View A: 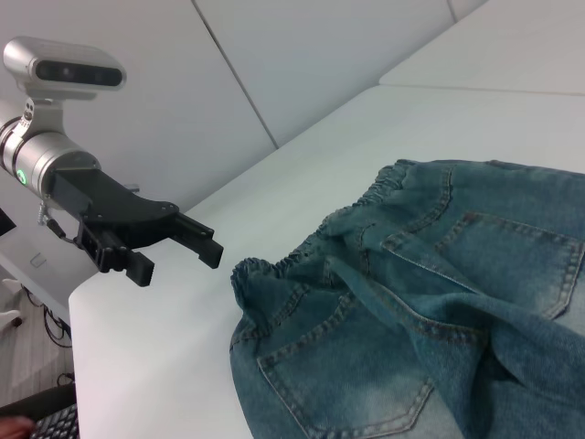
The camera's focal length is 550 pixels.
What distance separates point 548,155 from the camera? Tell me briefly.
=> Approximately 0.510 metres.
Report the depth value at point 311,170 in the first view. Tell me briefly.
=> 0.777 metres from the camera.
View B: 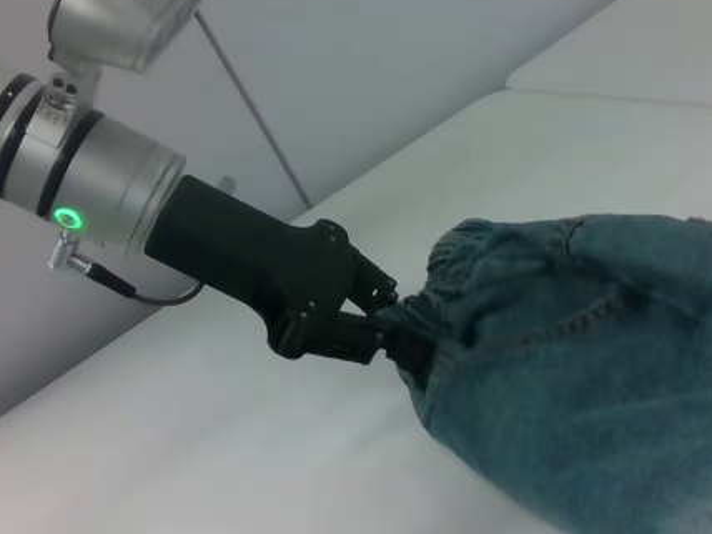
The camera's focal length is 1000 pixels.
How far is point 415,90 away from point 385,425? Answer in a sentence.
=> My estimate is 0.434 metres.
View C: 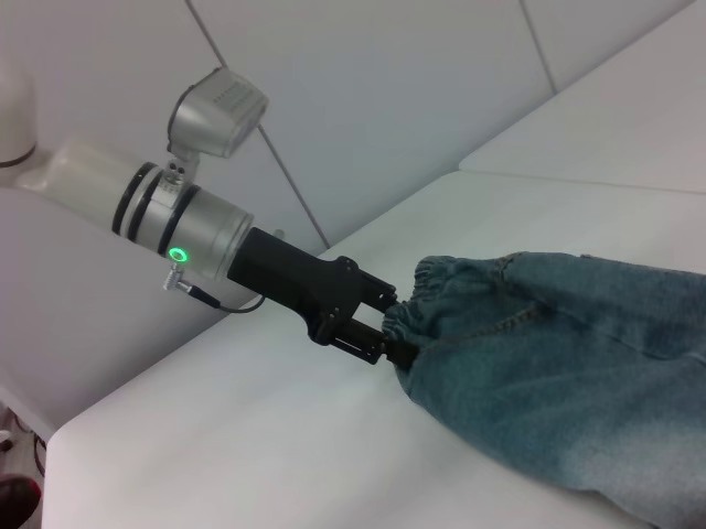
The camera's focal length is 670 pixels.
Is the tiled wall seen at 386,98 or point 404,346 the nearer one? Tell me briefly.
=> Going with point 404,346.
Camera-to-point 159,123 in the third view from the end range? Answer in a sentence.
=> I'd estimate 0.853 metres.
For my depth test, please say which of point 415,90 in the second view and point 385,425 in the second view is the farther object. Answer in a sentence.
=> It would be point 415,90 in the second view.
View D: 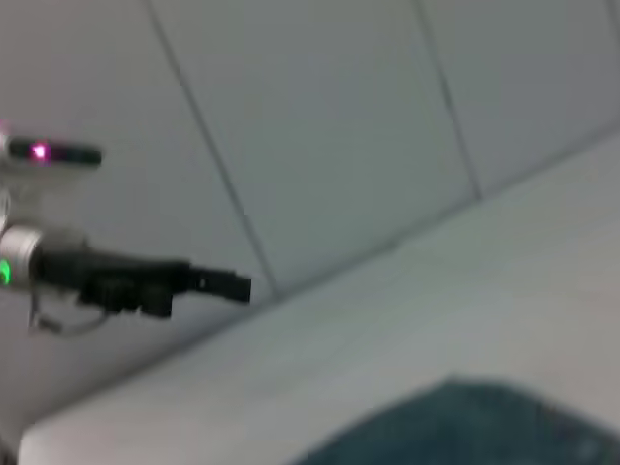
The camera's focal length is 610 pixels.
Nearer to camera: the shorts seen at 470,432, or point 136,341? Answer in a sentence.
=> The shorts seen at 470,432 are the nearer one.
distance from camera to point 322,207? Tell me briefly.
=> About 0.933 metres from the camera.
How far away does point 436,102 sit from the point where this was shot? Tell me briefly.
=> Depth: 0.963 metres.
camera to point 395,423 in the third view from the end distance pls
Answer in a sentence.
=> The depth is 0.518 metres.
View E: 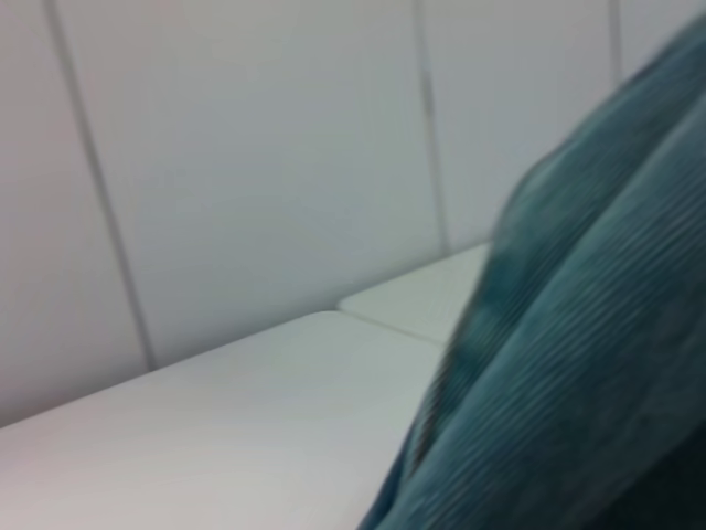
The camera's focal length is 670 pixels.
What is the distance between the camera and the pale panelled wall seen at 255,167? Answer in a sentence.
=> The pale panelled wall seen at 255,167 sits about 0.651 metres away.
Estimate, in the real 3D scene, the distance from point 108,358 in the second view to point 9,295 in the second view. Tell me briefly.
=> Close to 0.095 metres.
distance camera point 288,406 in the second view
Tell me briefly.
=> Looks like 0.588 metres.
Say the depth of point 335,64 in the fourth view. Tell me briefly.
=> Approximately 0.896 metres.
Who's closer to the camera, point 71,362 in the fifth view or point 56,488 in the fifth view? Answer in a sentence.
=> Pretty sure it's point 56,488 in the fifth view.
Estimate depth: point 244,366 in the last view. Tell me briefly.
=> Approximately 0.620 metres.
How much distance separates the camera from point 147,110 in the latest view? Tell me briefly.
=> Somewhere near 0.583 metres.
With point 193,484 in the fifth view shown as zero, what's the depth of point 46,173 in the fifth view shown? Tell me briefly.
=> 0.108 metres more distance.
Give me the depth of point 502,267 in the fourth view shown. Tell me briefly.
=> Looks like 0.759 metres.
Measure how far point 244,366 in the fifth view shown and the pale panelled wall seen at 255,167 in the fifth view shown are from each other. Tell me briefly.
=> approx 0.192 metres
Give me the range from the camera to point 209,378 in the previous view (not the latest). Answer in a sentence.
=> That's 0.777 metres.
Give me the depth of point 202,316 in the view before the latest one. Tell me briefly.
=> Looks like 0.905 metres.
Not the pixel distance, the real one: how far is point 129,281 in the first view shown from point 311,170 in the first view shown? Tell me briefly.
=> About 0.297 metres, straight-line.
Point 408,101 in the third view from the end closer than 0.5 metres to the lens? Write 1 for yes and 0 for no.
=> 0
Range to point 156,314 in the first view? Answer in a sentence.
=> I'd say 0.648 metres.
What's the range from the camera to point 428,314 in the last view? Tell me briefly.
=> Maybe 0.685 metres.
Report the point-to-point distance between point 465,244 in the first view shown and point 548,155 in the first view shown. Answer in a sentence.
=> It's about 0.139 metres.
